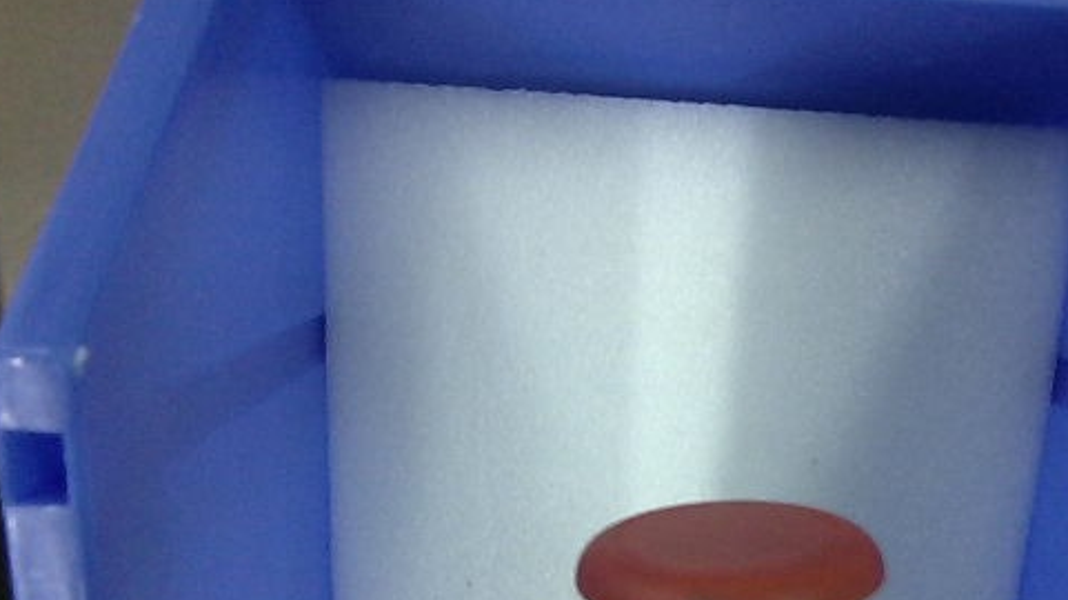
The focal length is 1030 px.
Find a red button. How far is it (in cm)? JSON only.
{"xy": [731, 576], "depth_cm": 13.4}
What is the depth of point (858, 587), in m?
0.139
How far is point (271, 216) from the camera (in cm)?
20.5
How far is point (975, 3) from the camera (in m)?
0.197
